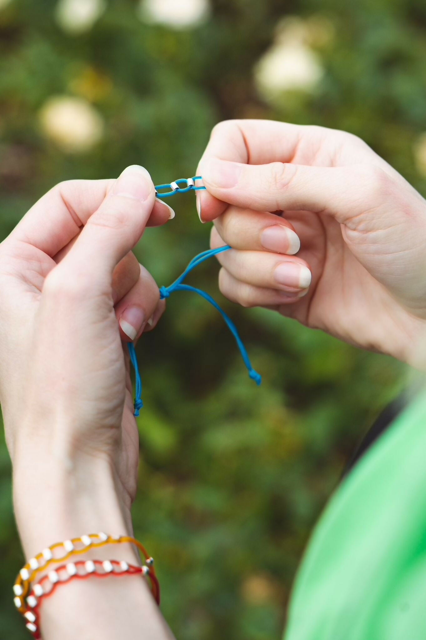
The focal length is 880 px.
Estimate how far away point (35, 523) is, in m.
0.39
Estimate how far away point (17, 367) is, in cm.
43.3
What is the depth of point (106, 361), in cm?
42.5
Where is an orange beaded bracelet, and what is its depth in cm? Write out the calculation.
Location: (70, 551)
Endpoints: (13, 585), (144, 547)
Span in the image = sqrt((144 - 13)^2 + (585 - 547)^2) = 136 px
True span ≈ 6.0 cm
Distance from the camera = focal length * true span / span in the image = 880 * 6.0 / 136 = 38.8 cm
